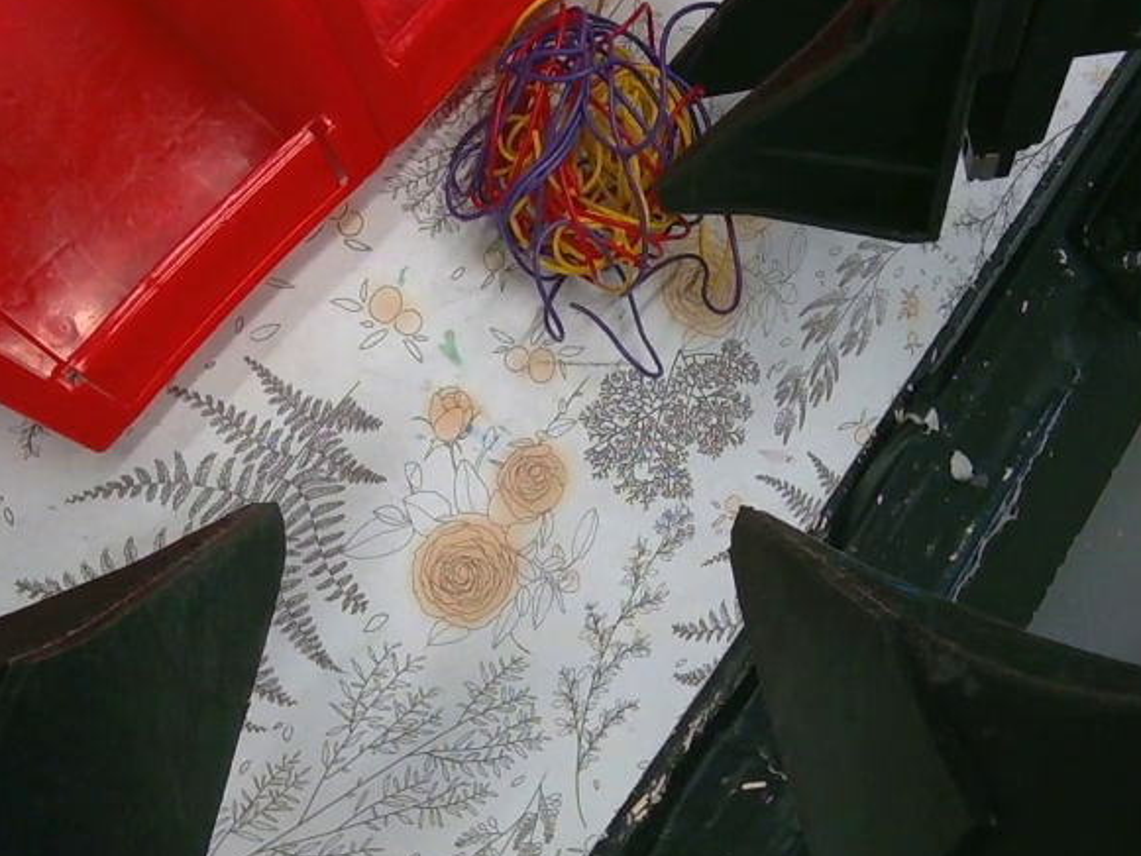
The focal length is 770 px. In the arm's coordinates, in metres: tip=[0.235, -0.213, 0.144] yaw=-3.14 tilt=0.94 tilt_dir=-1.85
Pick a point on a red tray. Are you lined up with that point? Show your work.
Red tray: at (130, 126)
Going straight down, the gripper lands at: (381, 486)
Gap right in the picture ≈ -0.080 m
Gap up in the picture ≈ 0.112 m
Picture right, in the arm's axes = (cos(yaw), sin(yaw)) = (cos(-3.14), sin(-3.14)) = (-1.000, -0.002)
Picture up, in the arm's axes = (-sin(yaw), cos(yaw)) = (0.002, -1.000)
Move = gap right × picture right + gap up × picture up = -0.080 × (-1.000, -0.002) + 0.112 × (0.002, -1.000) = (0.080, -0.112) m
Goal = tip + move = (0.235, -0.213) + (0.080, -0.112) = (0.315, -0.325) m
Length of the move = √(0.080² + (-0.112)²) = 0.138 m
Lined up (within 0.02 m)? 0.138 ≥ 0.02, so no
